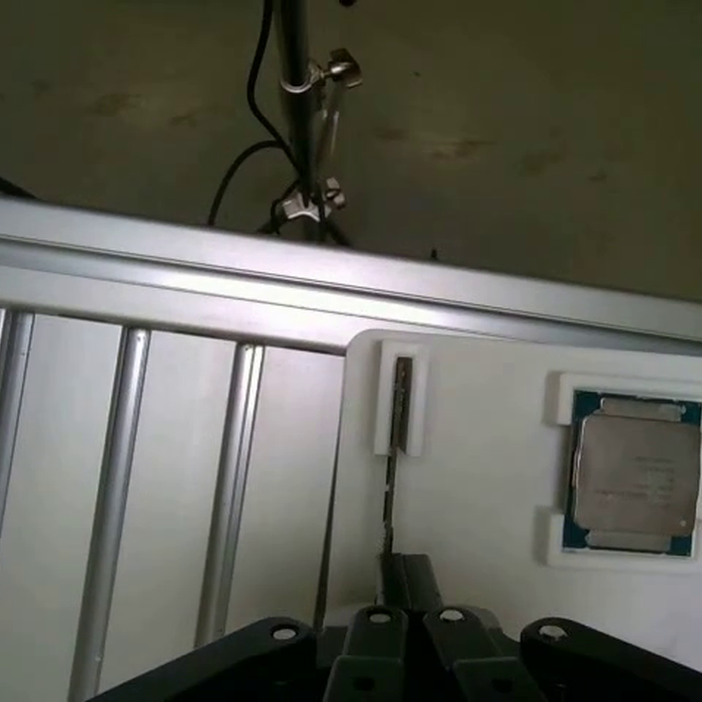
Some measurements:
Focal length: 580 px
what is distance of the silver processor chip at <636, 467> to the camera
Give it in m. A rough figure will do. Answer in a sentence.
From the viewpoint of this photo, the silver processor chip at <636, 467> is 0.19m away.
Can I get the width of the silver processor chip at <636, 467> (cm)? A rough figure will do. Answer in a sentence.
The estimated width of the silver processor chip at <636, 467> is 4cm.
